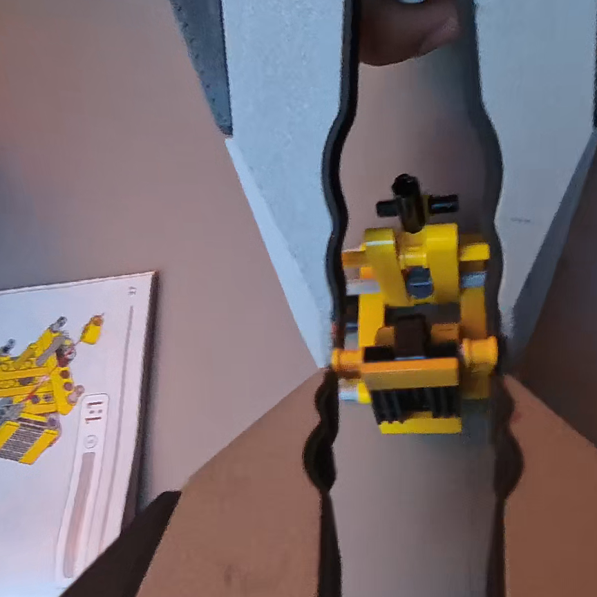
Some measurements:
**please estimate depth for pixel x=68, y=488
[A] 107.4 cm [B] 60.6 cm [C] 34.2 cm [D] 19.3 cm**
D

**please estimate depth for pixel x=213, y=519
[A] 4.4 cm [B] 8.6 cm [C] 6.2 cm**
B

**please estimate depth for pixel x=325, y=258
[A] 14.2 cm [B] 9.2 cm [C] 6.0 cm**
A

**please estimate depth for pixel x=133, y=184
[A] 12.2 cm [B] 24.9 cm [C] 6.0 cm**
B

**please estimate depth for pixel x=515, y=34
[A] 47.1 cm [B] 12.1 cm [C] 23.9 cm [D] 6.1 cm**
B

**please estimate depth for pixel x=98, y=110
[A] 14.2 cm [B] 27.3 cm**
B

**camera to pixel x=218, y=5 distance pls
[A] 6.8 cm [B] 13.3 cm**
B

